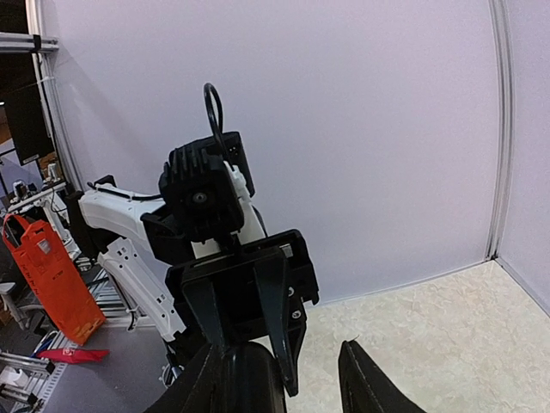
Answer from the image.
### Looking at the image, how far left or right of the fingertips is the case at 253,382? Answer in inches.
left 0.4

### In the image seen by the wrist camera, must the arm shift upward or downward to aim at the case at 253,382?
down

